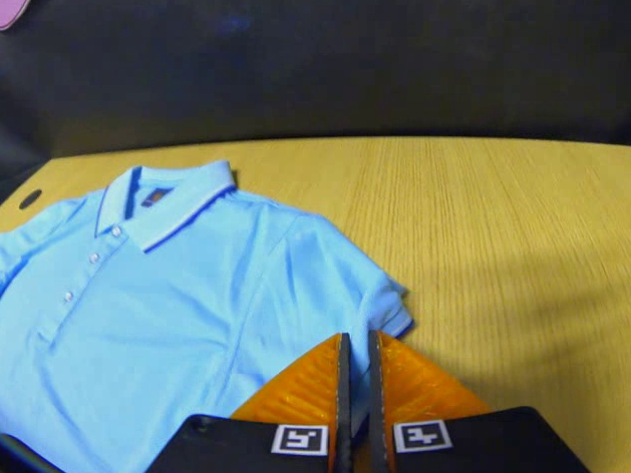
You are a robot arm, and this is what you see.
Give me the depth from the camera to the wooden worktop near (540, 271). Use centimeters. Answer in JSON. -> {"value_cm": 16.2}
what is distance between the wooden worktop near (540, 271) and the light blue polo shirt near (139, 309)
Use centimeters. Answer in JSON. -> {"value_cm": 26.9}
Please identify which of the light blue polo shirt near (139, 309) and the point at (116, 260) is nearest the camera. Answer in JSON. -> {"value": "light blue polo shirt near (139, 309)"}
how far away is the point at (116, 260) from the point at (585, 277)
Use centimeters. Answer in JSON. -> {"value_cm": 35.8}
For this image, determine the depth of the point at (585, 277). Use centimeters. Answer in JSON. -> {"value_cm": 14.7}
